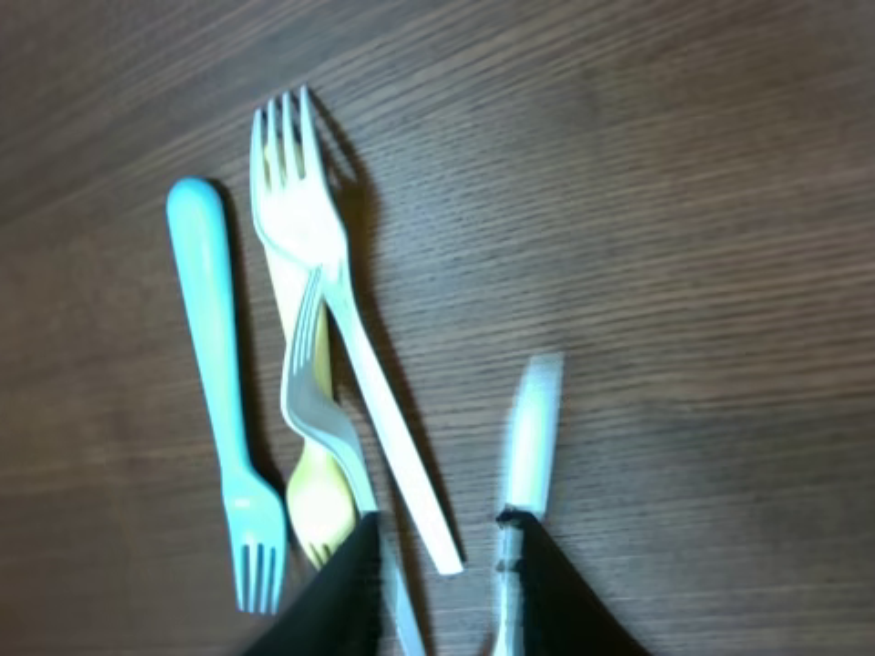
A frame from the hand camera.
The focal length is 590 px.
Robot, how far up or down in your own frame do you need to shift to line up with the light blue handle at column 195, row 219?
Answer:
0.7 in up
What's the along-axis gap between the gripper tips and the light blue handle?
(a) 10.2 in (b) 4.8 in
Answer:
b
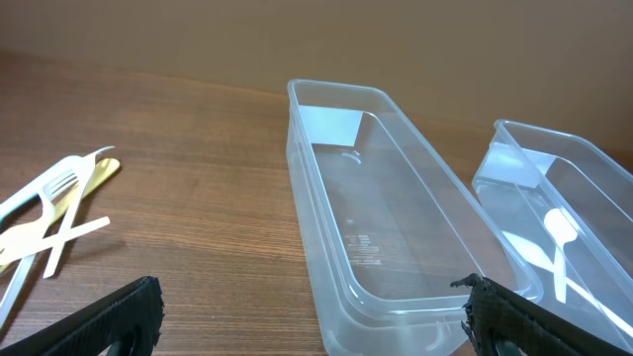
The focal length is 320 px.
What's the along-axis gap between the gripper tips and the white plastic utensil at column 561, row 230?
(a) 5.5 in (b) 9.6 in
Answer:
b
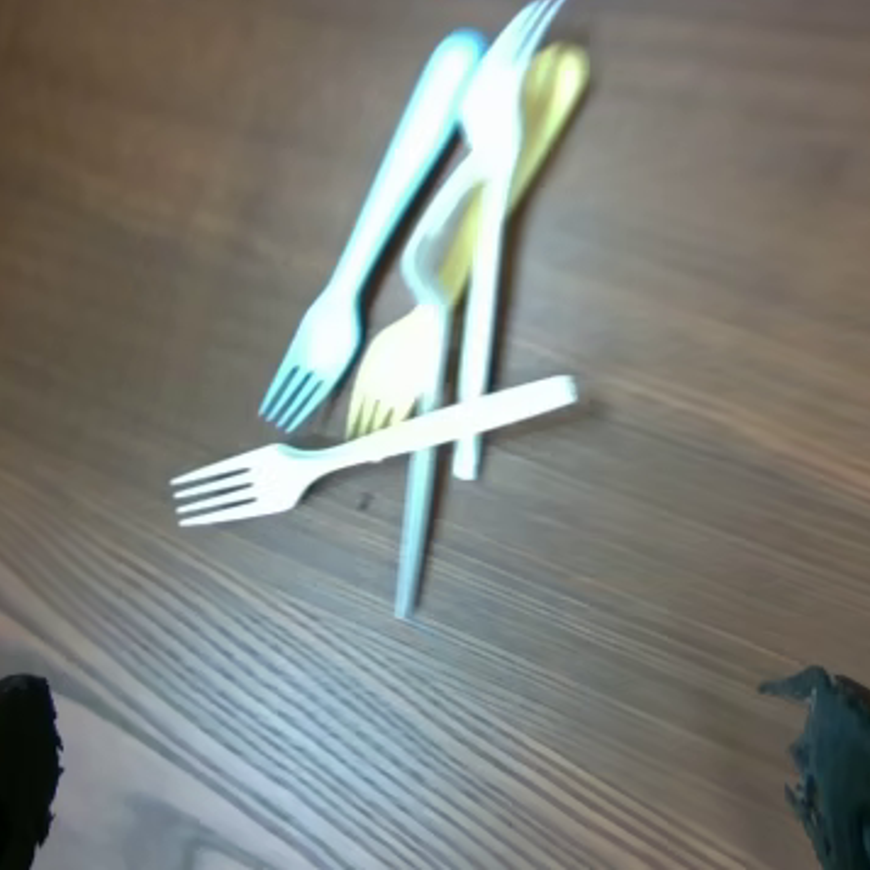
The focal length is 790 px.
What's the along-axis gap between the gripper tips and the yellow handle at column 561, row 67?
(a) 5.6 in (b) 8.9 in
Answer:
b
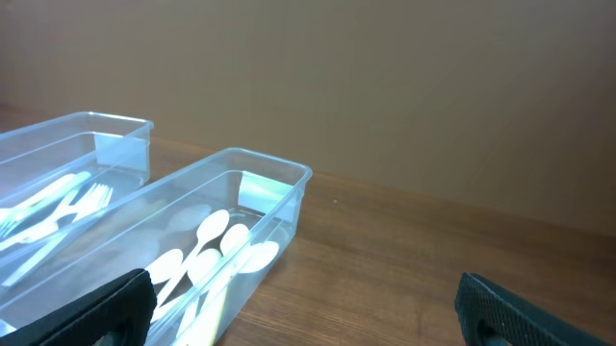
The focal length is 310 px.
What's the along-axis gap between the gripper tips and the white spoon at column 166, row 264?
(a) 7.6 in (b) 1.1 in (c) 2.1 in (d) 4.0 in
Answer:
a
